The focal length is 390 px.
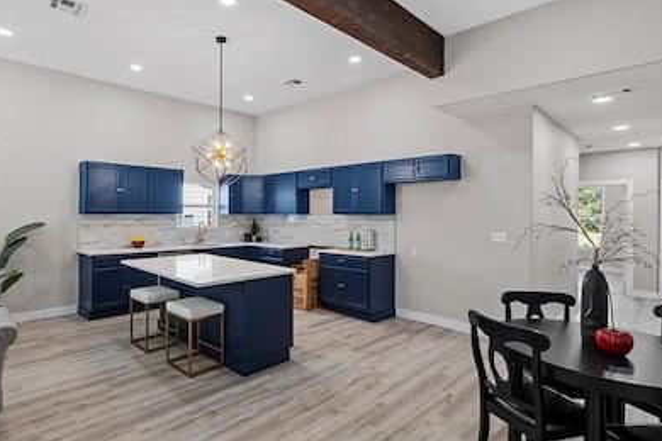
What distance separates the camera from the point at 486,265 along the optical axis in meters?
5.08

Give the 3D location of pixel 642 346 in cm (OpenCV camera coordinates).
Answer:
(172, 71, 251)

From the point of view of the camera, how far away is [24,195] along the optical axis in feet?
15.6

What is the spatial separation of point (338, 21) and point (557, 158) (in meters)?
3.98

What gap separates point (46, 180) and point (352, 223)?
4523mm

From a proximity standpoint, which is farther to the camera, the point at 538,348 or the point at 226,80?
the point at 226,80

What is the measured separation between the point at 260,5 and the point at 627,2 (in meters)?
2.98

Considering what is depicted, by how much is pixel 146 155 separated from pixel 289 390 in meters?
4.57

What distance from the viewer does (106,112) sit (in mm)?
5506

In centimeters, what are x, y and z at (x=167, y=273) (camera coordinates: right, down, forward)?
(-159, 51, 357)

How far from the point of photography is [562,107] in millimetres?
4915

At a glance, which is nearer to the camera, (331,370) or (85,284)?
(331,370)

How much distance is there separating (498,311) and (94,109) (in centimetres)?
616

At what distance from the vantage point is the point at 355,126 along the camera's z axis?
6188 millimetres

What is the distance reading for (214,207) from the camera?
714cm

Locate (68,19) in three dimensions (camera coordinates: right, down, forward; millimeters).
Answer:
(-2674, -2044, 3570)

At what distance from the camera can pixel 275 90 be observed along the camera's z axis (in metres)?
6.12

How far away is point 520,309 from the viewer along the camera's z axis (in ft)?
16.4

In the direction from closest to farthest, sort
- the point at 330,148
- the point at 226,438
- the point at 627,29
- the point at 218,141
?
1. the point at 226,438
2. the point at 627,29
3. the point at 218,141
4. the point at 330,148

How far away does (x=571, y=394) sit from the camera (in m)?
2.70

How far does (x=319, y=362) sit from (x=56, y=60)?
16.2 ft

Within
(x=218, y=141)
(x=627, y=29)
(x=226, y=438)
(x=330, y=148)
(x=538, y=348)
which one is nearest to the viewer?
(x=538, y=348)

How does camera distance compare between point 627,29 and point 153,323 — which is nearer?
point 627,29
